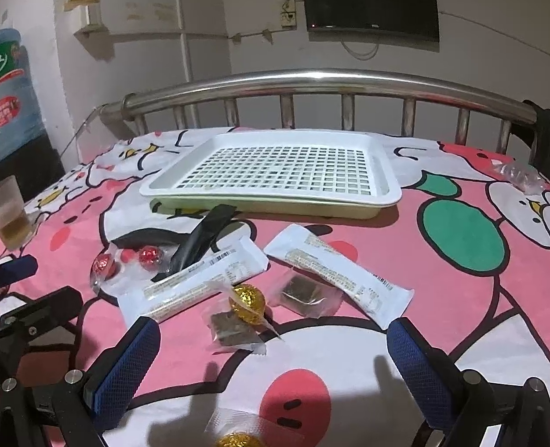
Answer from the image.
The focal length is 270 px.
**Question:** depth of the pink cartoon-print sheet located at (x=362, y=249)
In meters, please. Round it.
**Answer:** Somewhere near 0.25 m.

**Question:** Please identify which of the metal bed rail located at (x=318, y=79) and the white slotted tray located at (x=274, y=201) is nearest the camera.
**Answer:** The white slotted tray is in front.

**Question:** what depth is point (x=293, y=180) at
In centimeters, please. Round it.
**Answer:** That's 35 cm.

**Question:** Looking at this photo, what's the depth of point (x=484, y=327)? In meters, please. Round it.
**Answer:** Maybe 0.15 m.

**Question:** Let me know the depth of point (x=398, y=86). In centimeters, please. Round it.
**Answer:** Point (x=398, y=86) sits about 49 cm away.

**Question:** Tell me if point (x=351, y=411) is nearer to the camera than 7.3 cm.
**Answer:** No

